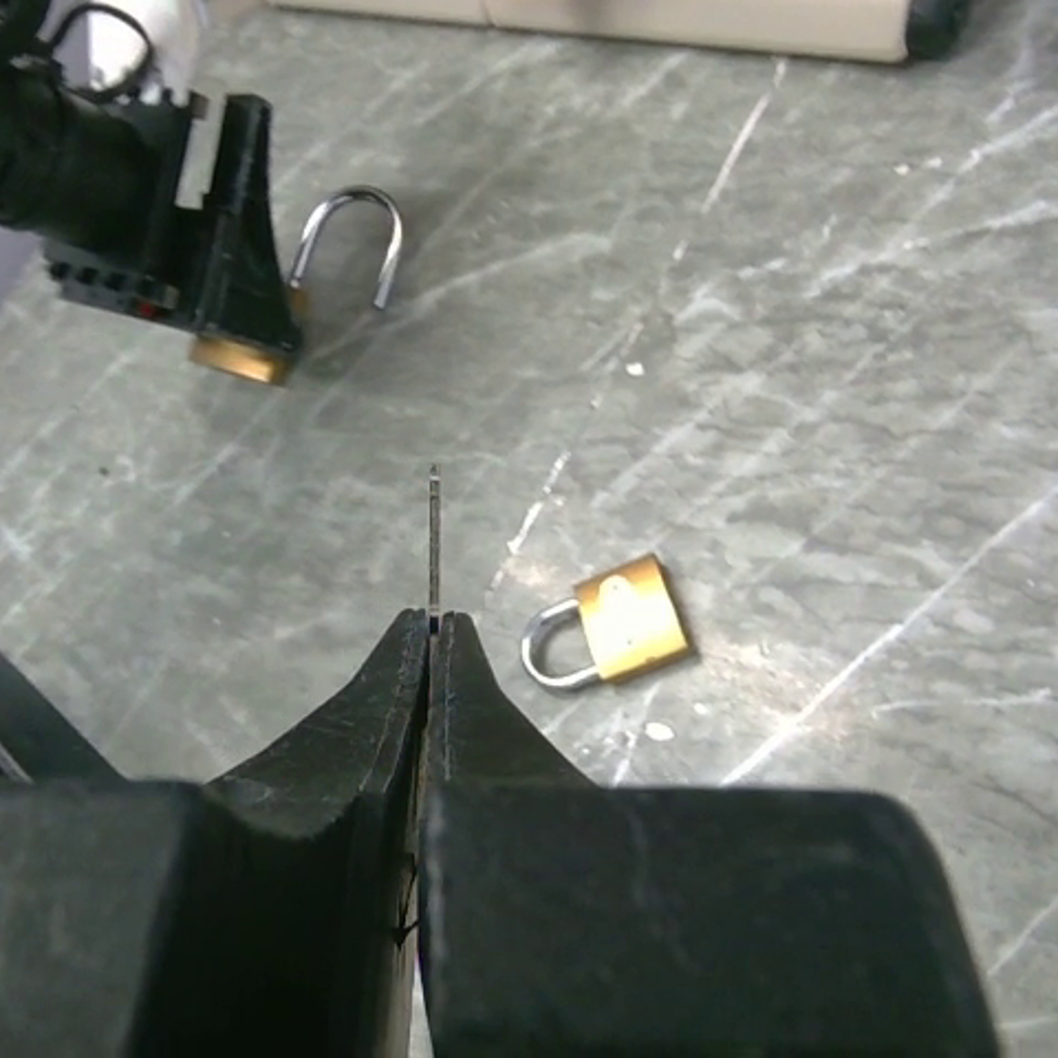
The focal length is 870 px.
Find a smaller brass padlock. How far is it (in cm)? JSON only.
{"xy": [633, 627], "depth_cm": 28.8}
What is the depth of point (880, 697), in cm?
25.5
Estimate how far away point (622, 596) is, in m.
0.294
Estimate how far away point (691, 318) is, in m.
0.340
